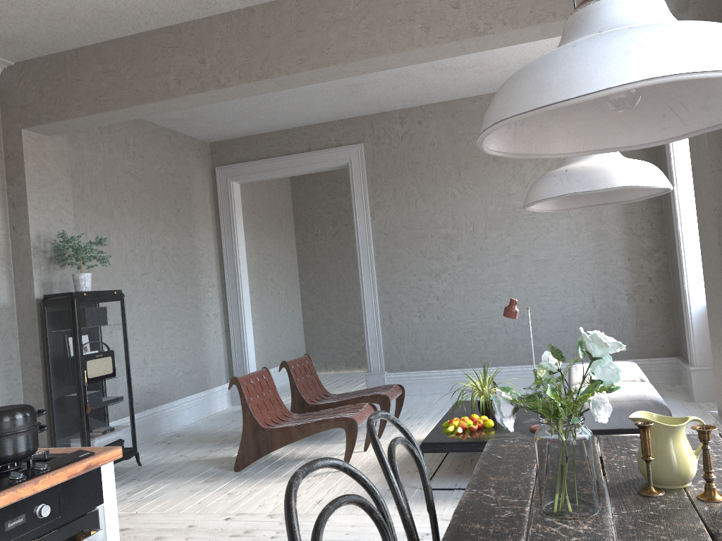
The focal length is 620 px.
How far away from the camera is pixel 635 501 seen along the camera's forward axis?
1449 mm

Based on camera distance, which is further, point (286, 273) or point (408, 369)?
point (286, 273)

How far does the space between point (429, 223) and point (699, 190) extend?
3.56 metres

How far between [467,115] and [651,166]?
562 cm

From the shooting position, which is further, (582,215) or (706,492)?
(582,215)

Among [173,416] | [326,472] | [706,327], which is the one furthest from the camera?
[173,416]

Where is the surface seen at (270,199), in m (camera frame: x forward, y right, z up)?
(9.37, -1.76, 1.06)

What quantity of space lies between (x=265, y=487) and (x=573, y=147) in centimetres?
382

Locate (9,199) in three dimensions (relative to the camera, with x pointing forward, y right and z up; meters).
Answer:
(4.90, -2.97, 0.56)

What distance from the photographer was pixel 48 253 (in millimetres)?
4992

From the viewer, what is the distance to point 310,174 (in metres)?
10.0

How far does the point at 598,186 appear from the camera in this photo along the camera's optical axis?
1485 mm

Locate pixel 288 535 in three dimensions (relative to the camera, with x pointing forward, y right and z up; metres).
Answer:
(1.16, -0.19, -0.49)

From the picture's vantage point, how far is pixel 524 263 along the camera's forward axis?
6.79 m

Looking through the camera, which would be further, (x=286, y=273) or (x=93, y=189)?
(x=286, y=273)

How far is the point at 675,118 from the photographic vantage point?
0.92m

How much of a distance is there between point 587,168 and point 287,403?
21.3ft

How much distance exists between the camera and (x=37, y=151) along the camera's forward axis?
4986 mm

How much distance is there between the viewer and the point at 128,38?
4593 mm

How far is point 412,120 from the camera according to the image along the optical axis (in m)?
7.13

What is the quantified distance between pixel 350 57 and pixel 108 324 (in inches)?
111

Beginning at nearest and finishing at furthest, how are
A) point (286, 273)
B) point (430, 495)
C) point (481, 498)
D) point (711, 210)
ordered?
point (481, 498) < point (430, 495) < point (711, 210) < point (286, 273)

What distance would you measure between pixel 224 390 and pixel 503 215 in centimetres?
392
